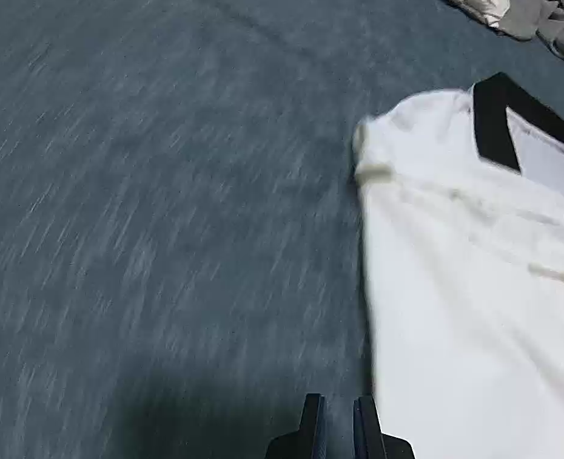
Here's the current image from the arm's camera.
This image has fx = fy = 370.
lens-to-spot at column 62, row 292 distance (metres) = 0.162
depth separation the spot at column 398, row 16 to the spot at column 537, row 36 (metres) = 0.223
the spot at column 171, row 408 to the spot at column 398, row 16 dist (metres) = 0.450
the spot at column 301, row 375 depth from viewpoint (metres) = 0.173
